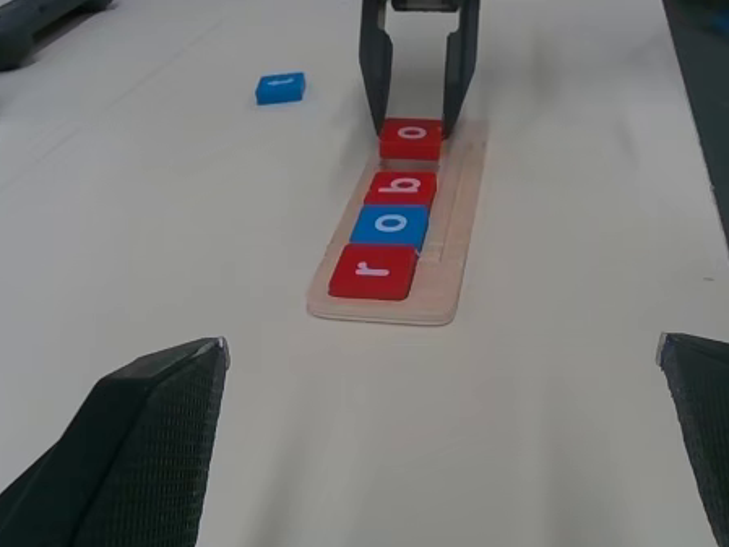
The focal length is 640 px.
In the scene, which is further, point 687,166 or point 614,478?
point 687,166

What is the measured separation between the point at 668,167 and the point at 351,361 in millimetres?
199

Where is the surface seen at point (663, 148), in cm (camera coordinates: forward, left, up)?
(33.5, -16.0, 6.7)

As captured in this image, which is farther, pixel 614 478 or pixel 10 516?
pixel 614 478

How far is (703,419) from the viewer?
8.5 centimetres

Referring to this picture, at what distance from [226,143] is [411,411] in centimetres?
25.5

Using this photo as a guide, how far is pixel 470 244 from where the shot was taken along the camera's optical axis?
287 mm

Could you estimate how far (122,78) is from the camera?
54.5cm

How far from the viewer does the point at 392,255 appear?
271mm

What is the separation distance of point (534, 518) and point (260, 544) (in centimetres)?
7.9

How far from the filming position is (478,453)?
19.7cm

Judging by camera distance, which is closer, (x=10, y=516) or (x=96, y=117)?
(x=10, y=516)

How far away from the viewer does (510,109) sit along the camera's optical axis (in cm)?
39.4

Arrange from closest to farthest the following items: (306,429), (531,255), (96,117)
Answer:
1. (306,429)
2. (531,255)
3. (96,117)

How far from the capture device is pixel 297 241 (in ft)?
1.01

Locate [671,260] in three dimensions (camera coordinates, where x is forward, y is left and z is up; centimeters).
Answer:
(26.1, -12.9, 0.5)

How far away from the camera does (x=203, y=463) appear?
91mm

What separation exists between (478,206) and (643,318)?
0.10 metres

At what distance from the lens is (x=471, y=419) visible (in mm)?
208

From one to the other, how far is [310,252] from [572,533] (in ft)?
0.57

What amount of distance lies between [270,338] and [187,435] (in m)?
0.17

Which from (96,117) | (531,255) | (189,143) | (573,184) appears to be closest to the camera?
(531,255)

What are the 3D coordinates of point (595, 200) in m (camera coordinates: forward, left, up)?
(0.303, -0.111, 0.035)
